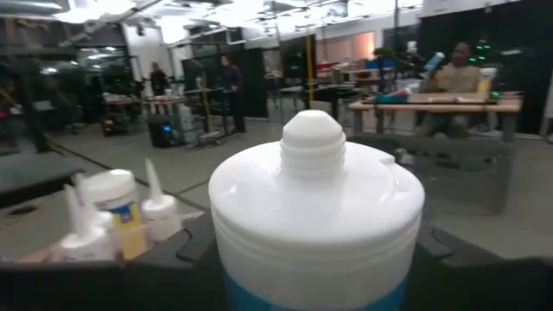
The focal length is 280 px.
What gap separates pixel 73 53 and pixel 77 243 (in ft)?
20.837

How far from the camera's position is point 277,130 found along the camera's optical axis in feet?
17.102

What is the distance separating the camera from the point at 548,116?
331.4 centimetres

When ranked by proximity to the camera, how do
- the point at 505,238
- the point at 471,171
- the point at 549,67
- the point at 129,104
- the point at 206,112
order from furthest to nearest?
the point at 129,104, the point at 206,112, the point at 549,67, the point at 471,171, the point at 505,238

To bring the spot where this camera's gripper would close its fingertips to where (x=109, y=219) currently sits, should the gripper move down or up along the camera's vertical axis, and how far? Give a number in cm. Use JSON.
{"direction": "down", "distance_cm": 7.3}

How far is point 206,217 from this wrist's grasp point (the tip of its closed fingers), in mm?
42

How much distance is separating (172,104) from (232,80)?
1.229 m

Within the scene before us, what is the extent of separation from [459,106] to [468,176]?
1.082 m

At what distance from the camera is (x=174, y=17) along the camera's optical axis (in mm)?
5306

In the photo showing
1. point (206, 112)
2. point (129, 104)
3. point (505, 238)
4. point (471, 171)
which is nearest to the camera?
point (505, 238)

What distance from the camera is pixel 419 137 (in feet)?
7.615

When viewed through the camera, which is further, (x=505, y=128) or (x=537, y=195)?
(x=537, y=195)

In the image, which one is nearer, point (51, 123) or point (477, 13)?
point (477, 13)

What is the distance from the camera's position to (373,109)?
2398 mm

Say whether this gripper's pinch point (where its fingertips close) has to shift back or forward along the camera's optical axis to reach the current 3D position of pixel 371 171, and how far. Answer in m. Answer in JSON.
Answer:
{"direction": "back", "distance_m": 0.045}

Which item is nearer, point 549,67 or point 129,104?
point 549,67

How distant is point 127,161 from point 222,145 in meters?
1.521

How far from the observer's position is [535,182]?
2500 millimetres

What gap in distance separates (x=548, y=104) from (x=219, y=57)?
4588 mm

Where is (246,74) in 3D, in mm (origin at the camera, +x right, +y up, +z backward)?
(-519, 1541, -5259)

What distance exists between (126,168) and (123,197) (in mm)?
3947

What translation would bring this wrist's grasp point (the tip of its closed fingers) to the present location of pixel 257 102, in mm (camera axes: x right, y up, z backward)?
(-347, 1079, -5360)

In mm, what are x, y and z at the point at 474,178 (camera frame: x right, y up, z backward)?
(1946, -211, -2689)

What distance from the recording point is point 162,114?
202.55 inches

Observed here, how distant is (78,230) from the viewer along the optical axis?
0.348 m

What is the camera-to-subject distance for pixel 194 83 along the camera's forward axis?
16.080 feet

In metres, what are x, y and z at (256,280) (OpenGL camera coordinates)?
(-0.004, -0.025, -0.055)
